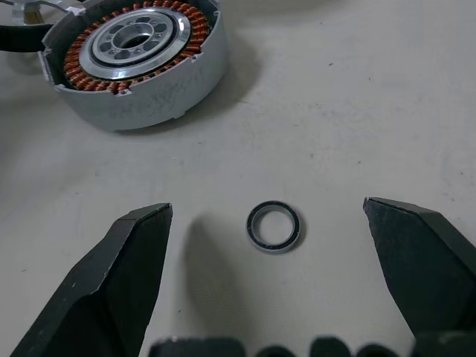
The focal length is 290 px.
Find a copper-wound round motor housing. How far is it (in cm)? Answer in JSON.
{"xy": [131, 63], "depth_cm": 14.0}
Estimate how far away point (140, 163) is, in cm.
14.0
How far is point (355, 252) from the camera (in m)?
0.104
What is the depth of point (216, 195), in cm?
12.4
